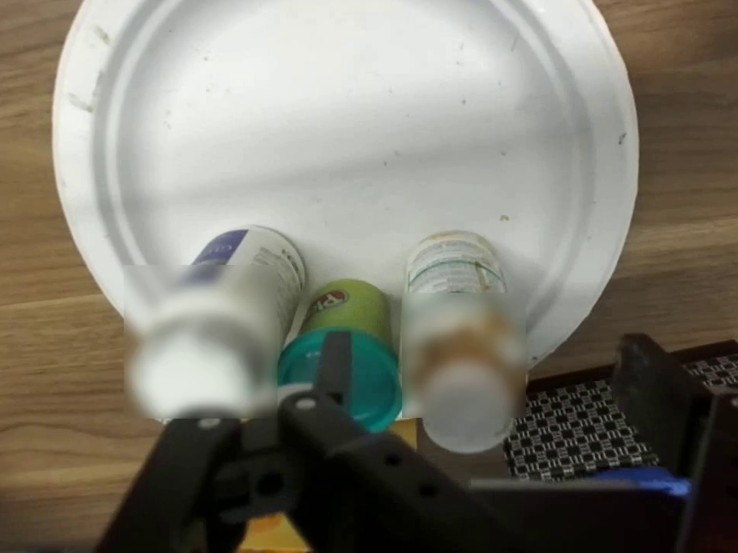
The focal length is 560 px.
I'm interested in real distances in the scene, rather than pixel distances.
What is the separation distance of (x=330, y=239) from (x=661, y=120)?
0.453ft

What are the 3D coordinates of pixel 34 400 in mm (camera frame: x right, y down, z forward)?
(-175, 65, 299)

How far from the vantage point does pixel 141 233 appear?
0.773ft

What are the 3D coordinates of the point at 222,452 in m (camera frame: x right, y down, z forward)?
(-0.027, 0.032, 0.103)

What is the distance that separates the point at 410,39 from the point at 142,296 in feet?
0.491

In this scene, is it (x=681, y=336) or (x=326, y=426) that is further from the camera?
(x=681, y=336)

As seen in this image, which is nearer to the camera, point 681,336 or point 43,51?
point 43,51

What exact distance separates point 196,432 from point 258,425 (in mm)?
16

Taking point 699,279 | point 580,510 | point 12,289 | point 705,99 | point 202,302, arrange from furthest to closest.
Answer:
1. point 12,289
2. point 699,279
3. point 705,99
4. point 202,302
5. point 580,510

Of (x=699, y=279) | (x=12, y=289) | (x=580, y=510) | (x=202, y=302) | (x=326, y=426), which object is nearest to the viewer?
(x=580, y=510)

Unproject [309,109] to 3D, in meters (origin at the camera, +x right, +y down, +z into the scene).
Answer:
(-0.023, -0.064, 0.218)

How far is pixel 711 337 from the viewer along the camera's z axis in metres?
0.253

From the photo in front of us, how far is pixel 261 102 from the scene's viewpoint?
21.8cm

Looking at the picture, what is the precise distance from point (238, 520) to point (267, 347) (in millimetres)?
80

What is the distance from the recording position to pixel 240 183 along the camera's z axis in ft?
0.765

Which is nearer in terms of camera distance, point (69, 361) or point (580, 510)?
point (580, 510)

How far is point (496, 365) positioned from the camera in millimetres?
168

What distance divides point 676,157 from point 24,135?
261mm

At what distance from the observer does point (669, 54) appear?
201 mm

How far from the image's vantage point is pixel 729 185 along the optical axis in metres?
0.221

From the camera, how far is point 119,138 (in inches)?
8.43

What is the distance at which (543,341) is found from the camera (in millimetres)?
238

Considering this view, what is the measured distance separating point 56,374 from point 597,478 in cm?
25.8
